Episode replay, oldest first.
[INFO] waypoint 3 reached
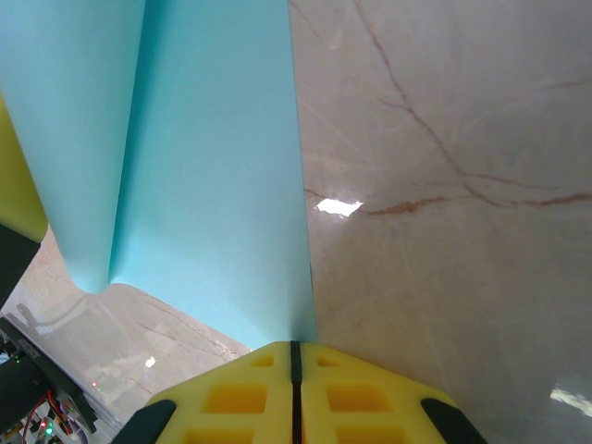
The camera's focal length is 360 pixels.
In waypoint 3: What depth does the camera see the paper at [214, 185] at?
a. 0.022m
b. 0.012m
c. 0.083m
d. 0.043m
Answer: c
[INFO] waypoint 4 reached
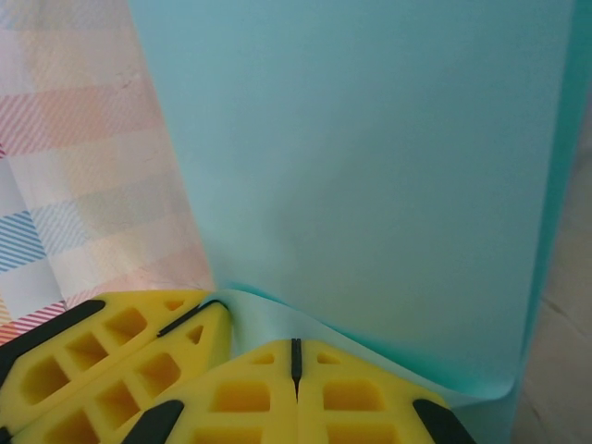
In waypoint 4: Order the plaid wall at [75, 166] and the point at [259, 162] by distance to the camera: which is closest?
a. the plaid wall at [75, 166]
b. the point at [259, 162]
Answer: b
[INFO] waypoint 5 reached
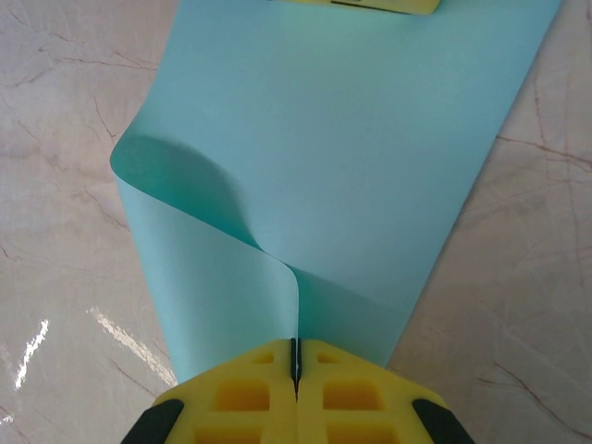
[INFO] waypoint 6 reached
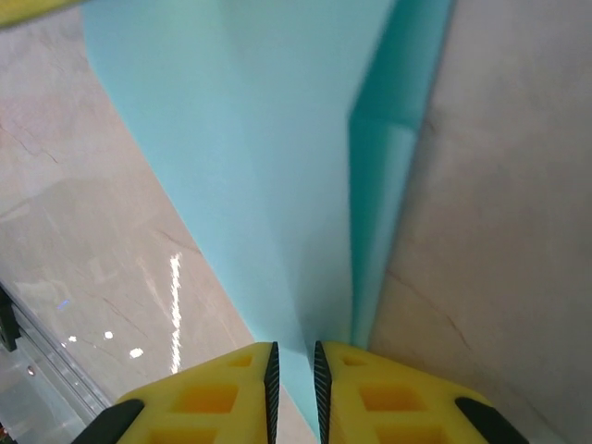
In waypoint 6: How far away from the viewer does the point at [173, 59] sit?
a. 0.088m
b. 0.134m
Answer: a
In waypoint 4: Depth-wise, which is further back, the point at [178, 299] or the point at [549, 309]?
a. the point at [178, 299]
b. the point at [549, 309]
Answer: a
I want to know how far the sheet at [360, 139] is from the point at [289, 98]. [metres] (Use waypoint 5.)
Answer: 0.022m
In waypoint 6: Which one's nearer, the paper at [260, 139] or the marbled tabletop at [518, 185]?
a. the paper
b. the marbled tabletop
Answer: b
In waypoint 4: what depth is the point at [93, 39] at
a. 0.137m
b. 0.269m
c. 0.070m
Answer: a
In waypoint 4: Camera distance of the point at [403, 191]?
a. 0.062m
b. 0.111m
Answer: a
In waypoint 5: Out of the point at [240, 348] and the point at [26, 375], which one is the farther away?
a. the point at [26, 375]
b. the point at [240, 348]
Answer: a
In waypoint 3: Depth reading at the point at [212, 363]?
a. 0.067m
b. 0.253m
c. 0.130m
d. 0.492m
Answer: c
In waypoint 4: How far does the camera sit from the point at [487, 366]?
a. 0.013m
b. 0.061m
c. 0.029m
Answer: b
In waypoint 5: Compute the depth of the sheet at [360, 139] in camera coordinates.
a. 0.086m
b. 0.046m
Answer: a
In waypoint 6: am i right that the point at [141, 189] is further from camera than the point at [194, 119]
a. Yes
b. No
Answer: a
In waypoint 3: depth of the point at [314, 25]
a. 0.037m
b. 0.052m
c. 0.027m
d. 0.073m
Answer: b
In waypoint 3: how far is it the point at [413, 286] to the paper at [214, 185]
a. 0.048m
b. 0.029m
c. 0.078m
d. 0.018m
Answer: a
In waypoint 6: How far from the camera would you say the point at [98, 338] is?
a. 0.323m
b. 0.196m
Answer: b
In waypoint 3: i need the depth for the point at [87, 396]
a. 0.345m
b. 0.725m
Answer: a
